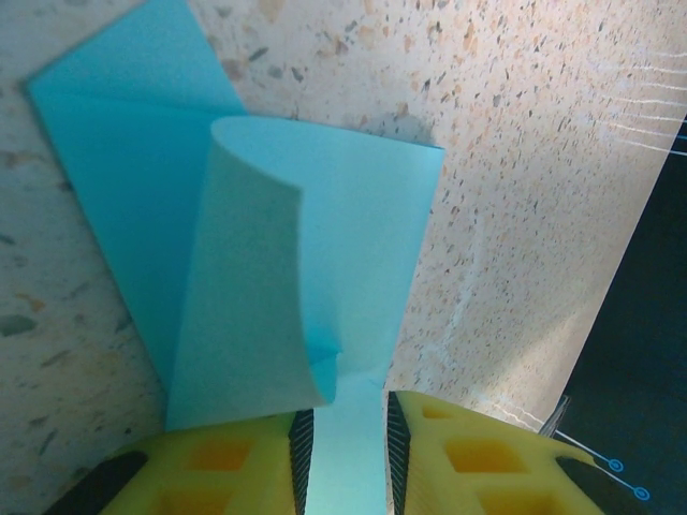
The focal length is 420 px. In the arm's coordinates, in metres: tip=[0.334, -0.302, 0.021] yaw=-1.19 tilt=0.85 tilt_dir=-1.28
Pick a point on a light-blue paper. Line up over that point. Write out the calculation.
Light-blue paper: at (259, 238)
Going straight down, the gripper lands at: (326, 393)
Error right in the picture ≈ -0.012 m
Error up in the picture ≈ 0.046 m
Picture right, in the arm's axes = (cos(yaw), sin(yaw)) = (cos(-1.19), sin(-1.19)) = (0.372, -0.928)
Picture up, in the arm's axes = (-sin(yaw), cos(yaw)) = (0.928, 0.372)
Move = error right × picture right + error up × picture up = -0.012 × (0.372, -0.928) + 0.046 × (0.928, 0.372) = (0.038, 0.028) m
Goal = tip + move = (0.334, -0.302) + (0.038, 0.028) = (0.372, -0.274) m
Length of the move = √(0.038² + 0.028²) = 0.047 m
Already lined up (within 0.02 m)? 0.047 ≥ 0.02, so no
